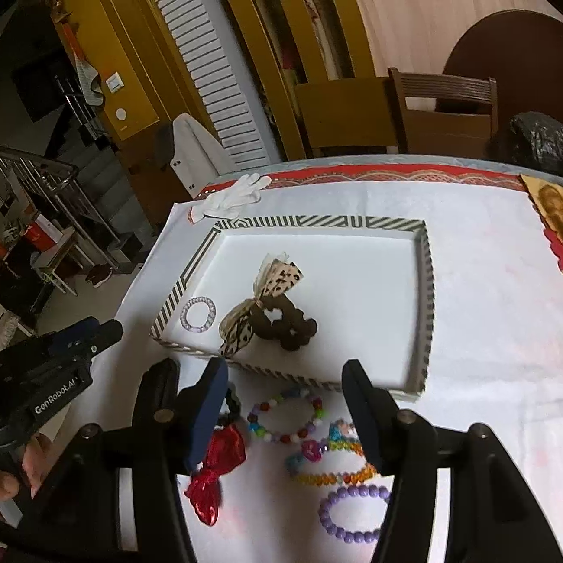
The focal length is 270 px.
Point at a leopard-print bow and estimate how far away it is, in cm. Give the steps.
Location: (278, 276)
Opposite edges: (224, 340), (287, 263)
Span in pixels = √((287 - 224)² + (340 - 263)²) = 99 px
Actual span ≈ 11.9 cm
Depth = focal length · actual span / span in pixels = 270 · 11.9 / 99 = 32.5 cm
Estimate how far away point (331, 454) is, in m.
0.212
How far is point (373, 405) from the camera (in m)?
0.083
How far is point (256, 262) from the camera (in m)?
0.390
